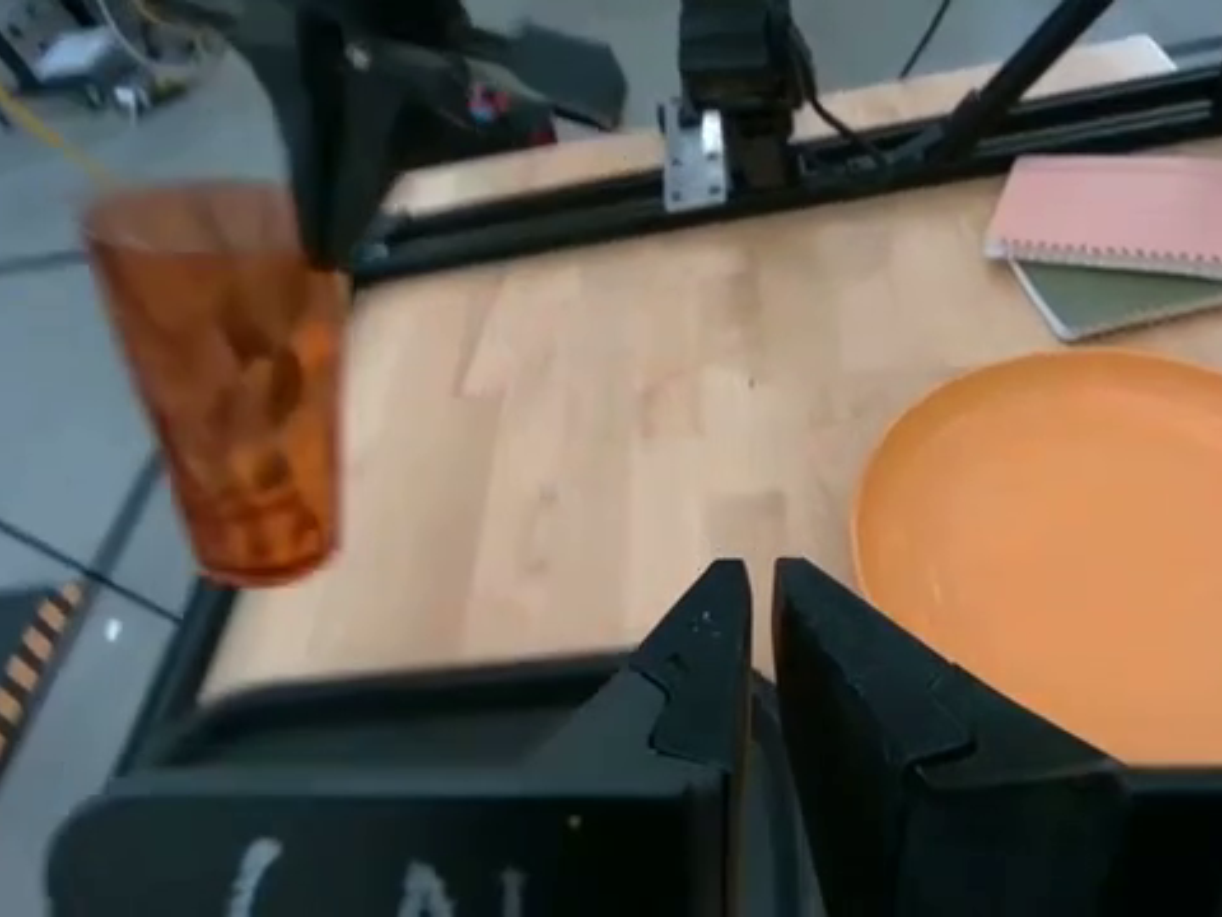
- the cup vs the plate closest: The cup.
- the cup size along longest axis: 16.7 cm.
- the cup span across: 7.7 cm.
